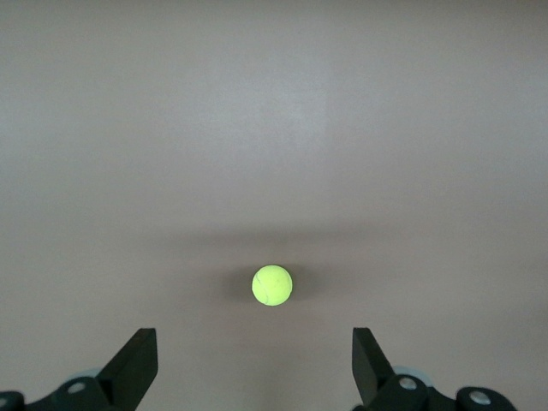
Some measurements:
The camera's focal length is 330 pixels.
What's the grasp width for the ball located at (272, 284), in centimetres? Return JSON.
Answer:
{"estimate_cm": 6.3}
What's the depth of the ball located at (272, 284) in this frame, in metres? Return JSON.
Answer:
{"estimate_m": 0.509}
